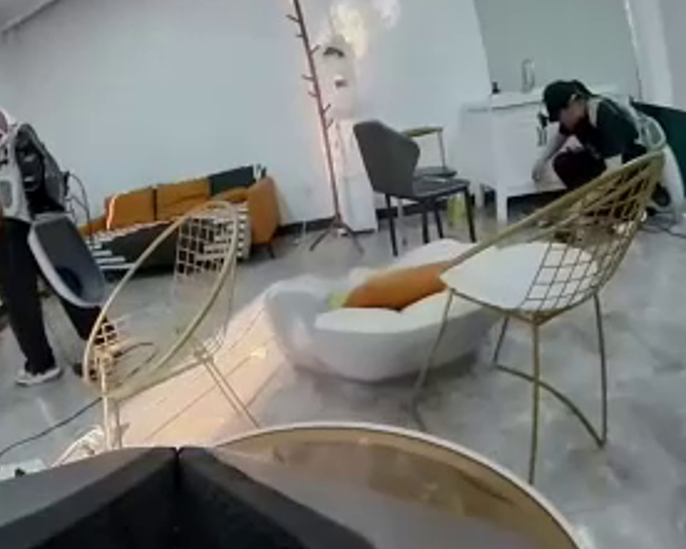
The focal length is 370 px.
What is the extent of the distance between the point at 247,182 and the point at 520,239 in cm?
200.3

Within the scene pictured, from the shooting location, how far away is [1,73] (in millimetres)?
2301

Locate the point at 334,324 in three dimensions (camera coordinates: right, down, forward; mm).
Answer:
(-23, 146, 1154)

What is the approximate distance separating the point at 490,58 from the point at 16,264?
3441 mm

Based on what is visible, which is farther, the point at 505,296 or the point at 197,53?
the point at 197,53

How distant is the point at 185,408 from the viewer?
4.149ft

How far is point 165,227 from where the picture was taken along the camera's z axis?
2.723 meters

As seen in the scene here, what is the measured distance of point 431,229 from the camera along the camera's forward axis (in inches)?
113.45

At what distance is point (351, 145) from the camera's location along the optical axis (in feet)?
9.072

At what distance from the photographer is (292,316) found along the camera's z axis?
1258 millimetres

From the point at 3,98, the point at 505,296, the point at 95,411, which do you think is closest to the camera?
the point at 505,296

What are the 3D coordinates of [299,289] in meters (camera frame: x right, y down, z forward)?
(-0.164, 0.058, 1.489)

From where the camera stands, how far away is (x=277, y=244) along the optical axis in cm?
300.2

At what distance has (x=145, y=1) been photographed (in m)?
2.479

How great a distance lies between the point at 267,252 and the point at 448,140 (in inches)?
64.86

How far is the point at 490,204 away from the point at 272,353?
2.341 metres

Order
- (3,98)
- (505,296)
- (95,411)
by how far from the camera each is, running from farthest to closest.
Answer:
(3,98), (95,411), (505,296)

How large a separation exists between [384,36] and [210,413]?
2.845 metres

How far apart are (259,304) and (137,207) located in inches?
71.79

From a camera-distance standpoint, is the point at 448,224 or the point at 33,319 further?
the point at 448,224

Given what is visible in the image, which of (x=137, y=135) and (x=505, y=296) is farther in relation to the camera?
(x=137, y=135)

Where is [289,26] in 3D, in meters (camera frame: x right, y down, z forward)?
(-0.277, -1.930, 2.670)

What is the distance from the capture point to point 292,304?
1335 millimetres
